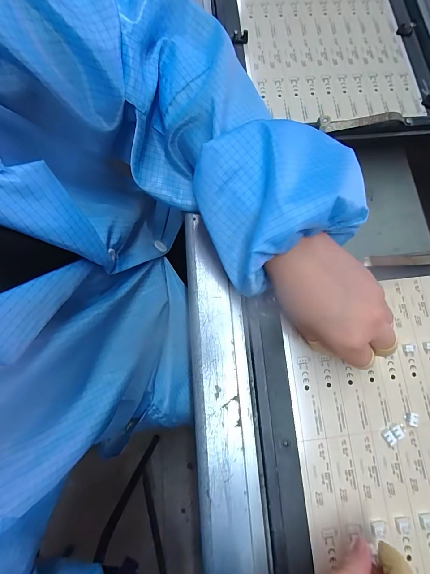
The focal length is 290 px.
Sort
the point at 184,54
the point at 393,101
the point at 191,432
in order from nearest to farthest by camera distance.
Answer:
the point at 184,54 < the point at 393,101 < the point at 191,432

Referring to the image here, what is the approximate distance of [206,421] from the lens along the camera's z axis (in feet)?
0.85

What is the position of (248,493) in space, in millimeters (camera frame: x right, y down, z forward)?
(31, 161, 250)

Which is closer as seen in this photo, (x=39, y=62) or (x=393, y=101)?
(x=39, y=62)

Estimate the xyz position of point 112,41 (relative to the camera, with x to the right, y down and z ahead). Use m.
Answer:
(-0.064, -0.159, 0.183)

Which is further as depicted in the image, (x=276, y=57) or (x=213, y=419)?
(x=276, y=57)

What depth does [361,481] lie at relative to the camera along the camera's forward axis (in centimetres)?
24.9

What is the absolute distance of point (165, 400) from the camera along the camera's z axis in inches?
18.59

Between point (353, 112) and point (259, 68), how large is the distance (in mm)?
134

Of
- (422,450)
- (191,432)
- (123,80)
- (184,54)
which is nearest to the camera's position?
(123,80)

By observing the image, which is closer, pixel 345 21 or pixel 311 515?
pixel 311 515

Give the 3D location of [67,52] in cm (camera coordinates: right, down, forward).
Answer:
(-9.2, -15.2, 18.7)

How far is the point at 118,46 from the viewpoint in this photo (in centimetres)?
18.7

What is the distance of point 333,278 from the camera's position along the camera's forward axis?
19.8 centimetres

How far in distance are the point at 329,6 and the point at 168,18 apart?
0.977ft

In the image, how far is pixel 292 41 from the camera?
34.5 centimetres

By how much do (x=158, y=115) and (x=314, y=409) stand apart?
0.29 meters

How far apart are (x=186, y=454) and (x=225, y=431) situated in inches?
34.40

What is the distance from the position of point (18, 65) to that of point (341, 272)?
0.784ft

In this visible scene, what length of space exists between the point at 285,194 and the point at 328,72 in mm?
281

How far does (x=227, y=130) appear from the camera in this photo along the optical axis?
0.21 meters

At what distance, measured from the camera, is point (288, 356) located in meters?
0.27

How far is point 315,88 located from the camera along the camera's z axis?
330mm
